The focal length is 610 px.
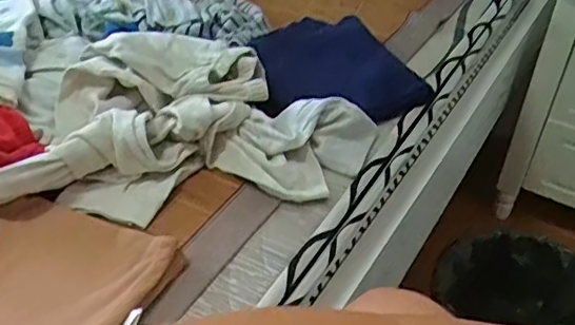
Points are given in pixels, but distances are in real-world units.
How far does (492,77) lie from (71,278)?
2.094 ft

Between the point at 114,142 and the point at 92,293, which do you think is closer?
the point at 92,293

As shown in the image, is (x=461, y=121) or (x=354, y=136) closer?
(x=354, y=136)

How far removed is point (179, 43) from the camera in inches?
27.02

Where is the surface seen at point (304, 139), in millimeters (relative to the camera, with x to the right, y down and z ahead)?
(18, -23, 616)

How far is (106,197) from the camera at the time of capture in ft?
1.920

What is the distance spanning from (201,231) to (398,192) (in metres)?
0.240

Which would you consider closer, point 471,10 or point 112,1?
point 112,1

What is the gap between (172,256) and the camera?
0.507 metres

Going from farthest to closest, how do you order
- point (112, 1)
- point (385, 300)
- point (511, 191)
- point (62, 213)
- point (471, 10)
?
point (511, 191) > point (471, 10) > point (112, 1) > point (62, 213) > point (385, 300)

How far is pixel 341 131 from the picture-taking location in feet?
2.051

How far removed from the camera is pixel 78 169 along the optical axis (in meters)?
0.577

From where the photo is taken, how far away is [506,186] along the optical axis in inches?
43.61

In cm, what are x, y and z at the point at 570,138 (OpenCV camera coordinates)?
(48.0, -4.0, 103.0)

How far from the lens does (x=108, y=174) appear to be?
613mm

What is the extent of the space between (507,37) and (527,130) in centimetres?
21.9

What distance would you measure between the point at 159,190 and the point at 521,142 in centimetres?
73.7

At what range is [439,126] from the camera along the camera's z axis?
0.772 m

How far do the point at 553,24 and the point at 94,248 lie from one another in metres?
0.786

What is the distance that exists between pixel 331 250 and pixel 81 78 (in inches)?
12.71

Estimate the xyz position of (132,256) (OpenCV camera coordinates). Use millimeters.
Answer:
(-132, 80, 516)

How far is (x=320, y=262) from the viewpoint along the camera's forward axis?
533 millimetres

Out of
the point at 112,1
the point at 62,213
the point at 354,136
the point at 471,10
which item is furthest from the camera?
the point at 471,10
